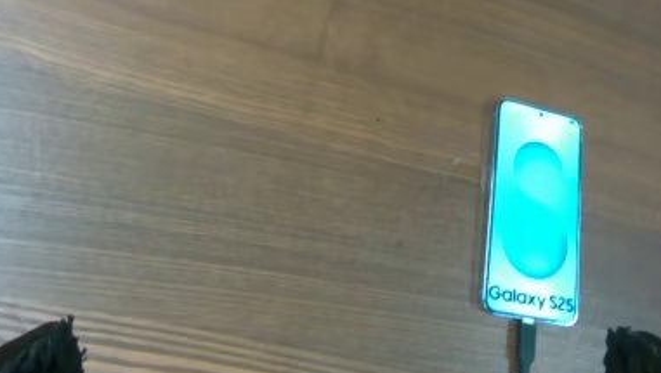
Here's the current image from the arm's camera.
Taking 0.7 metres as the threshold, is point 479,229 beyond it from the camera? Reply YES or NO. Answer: NO.
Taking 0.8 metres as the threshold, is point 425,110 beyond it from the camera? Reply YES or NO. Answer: NO.
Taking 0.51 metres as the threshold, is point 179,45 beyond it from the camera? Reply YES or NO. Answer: NO.
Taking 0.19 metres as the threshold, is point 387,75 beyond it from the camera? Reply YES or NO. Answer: YES.
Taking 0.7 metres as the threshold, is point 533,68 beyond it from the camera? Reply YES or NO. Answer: NO.
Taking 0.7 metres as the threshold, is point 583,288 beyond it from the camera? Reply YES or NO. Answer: NO.
